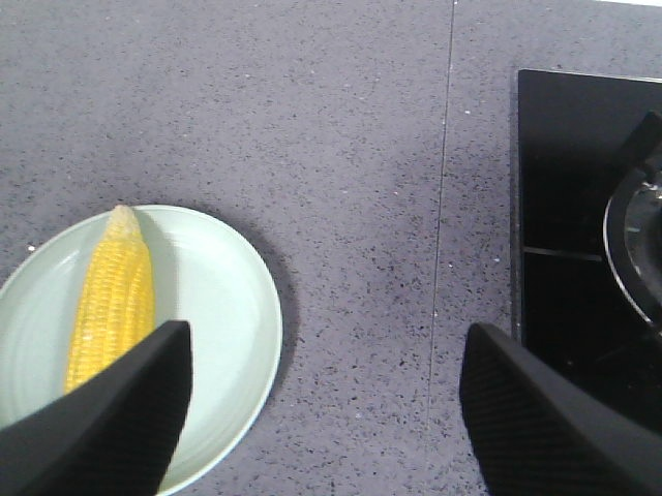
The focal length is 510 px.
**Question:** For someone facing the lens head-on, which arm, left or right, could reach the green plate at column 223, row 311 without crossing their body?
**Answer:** right

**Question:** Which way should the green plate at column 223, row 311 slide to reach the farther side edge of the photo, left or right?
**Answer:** right

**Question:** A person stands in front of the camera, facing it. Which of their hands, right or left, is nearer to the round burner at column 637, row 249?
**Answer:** left

